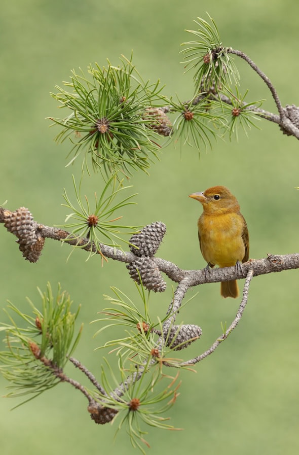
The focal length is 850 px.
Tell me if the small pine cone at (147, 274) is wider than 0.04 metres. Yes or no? no
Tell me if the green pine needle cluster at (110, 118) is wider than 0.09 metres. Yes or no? yes
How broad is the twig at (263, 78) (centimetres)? roughly 0.6 centimetres
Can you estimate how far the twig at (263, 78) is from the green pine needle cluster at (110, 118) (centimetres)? roughly 19.4 centimetres
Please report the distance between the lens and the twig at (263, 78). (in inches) roughly 39.2 inches
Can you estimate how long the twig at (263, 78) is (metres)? roughly 0.103 metres
